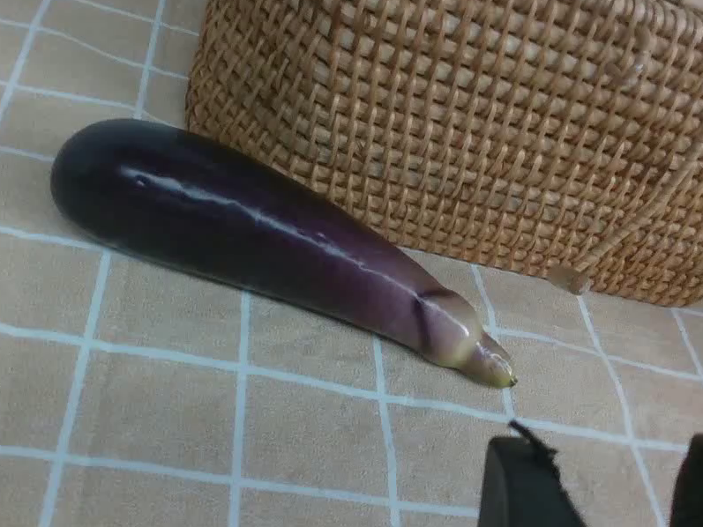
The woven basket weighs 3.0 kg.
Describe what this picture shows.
A glossy purple eggplant lies on a beige surface with a pale grid pattern, next to a woven wicker basket, with dark gripper fingers at the lower right.

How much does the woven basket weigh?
The woven basket weighs 3.0 kg.

Would you say pixel (679,295) sits under 0.7 m away from the camera? Write 1 for yes and 0 for no.
1

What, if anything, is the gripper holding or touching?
The gripper does not appear to be holding anything.

